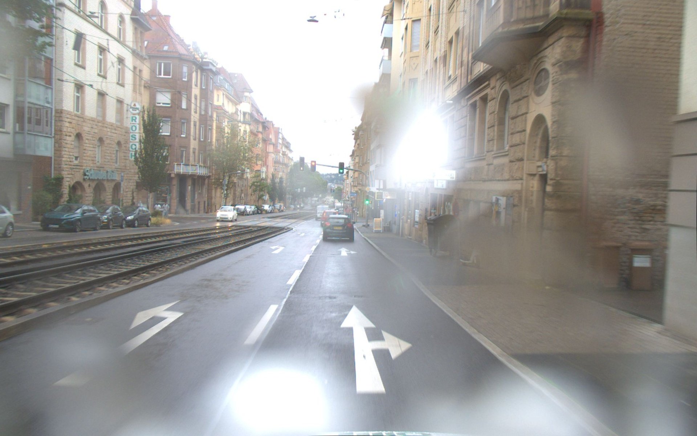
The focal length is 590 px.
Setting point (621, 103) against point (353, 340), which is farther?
point (621, 103)

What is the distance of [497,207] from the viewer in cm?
1526

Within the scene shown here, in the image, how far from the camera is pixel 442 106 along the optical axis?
25558 millimetres

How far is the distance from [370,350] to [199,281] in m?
6.59

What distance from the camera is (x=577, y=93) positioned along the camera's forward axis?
470 inches

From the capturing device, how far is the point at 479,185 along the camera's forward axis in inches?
744

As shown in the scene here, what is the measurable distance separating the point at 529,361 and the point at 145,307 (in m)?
5.90

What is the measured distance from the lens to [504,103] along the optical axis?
16.9 meters

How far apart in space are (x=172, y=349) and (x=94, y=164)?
41.9 m

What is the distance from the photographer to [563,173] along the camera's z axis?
39.5 ft

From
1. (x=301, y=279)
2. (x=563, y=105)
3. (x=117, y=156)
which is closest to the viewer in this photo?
(x=563, y=105)

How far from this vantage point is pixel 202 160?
77253 mm

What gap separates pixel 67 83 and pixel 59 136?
3593mm

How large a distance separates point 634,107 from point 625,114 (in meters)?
0.22

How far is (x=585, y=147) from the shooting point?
39.3ft

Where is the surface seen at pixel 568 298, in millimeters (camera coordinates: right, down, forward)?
(3714, 1392, 10150)

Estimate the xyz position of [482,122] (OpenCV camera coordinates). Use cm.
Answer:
(423, -289, 1931)

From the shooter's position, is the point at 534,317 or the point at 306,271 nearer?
the point at 534,317

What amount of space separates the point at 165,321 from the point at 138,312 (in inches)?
38.1

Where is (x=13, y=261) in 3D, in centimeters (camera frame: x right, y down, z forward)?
(-812, 106, 1399)

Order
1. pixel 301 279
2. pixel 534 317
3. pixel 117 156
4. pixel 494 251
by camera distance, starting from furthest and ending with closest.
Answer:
pixel 117 156 → pixel 494 251 → pixel 301 279 → pixel 534 317

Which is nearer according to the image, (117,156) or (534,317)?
(534,317)

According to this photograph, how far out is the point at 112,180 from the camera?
1881 inches
